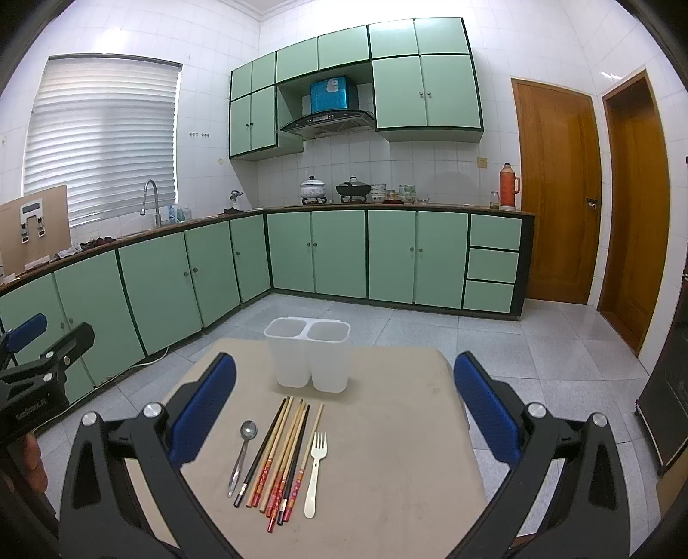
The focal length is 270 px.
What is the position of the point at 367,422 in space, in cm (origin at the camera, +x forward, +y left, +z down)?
(39.5, -3.7, 23.6)

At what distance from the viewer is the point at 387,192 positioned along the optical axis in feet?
6.36

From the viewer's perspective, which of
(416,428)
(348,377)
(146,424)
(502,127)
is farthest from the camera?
(502,127)

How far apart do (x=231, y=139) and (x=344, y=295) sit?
194.2 centimetres

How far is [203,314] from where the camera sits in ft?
5.40

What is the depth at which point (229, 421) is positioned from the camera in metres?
0.39

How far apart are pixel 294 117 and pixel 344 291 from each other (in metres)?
1.76

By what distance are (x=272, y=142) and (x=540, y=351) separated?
2.63 metres

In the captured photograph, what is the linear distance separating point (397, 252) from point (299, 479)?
169.9 cm

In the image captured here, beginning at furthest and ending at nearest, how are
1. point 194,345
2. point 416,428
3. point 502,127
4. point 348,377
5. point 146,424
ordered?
1. point 502,127
2. point 194,345
3. point 348,377
4. point 416,428
5. point 146,424

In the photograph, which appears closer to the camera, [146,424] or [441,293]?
[146,424]

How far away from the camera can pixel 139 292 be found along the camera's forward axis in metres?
1.19

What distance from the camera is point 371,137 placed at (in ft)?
7.06

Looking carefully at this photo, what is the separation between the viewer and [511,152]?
1704 millimetres

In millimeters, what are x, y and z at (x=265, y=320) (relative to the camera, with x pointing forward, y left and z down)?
(1896, 602, 286)

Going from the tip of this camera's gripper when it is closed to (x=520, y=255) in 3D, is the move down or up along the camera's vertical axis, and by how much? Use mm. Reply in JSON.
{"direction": "up", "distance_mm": 216}

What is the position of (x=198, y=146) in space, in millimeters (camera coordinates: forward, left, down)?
(1925, 1365, -1251)

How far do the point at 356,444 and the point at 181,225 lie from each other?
5.333 feet

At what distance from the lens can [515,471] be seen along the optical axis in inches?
1.83

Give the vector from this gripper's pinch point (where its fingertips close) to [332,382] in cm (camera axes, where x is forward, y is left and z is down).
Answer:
(33.3, 2.5, 14.8)

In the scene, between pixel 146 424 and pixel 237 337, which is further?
pixel 237 337

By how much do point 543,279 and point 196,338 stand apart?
2.90m

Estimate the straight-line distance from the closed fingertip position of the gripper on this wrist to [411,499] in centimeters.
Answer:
28.8

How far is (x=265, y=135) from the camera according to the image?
81.27 inches

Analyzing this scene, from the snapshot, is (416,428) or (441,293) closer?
(416,428)

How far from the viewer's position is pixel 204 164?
204.2 cm

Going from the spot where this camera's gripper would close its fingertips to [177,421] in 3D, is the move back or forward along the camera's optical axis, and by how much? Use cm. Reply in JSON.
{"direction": "back", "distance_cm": 6.4}
